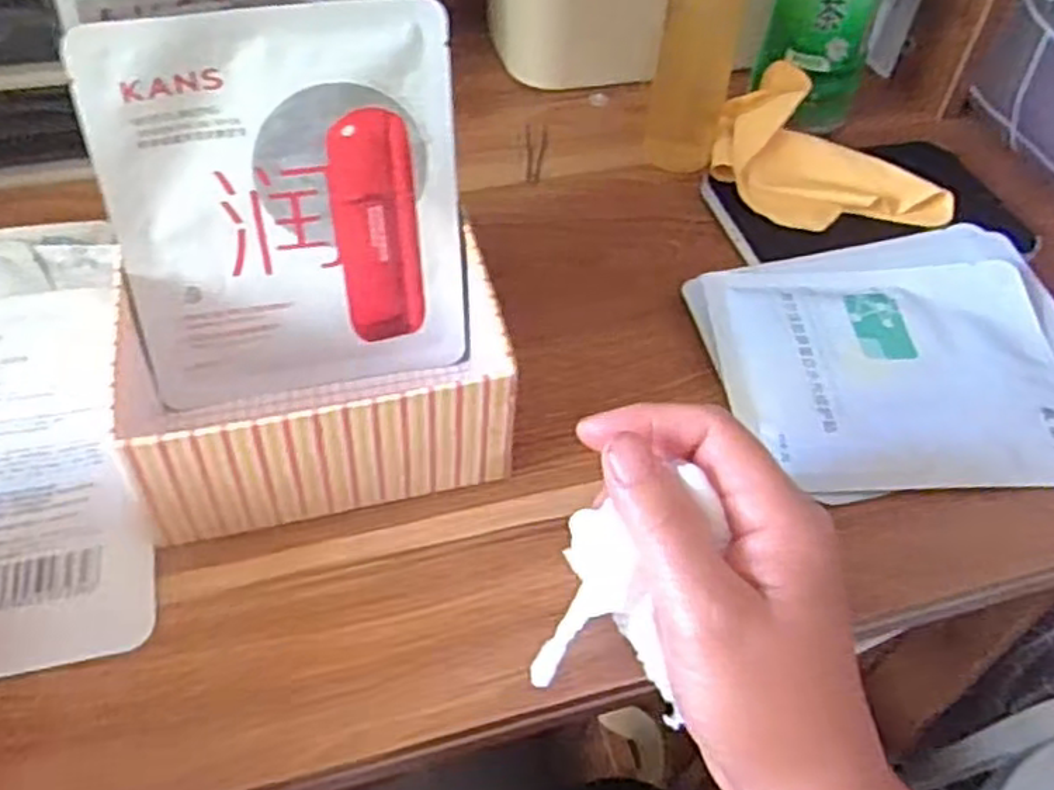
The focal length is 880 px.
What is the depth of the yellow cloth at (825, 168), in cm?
49.3
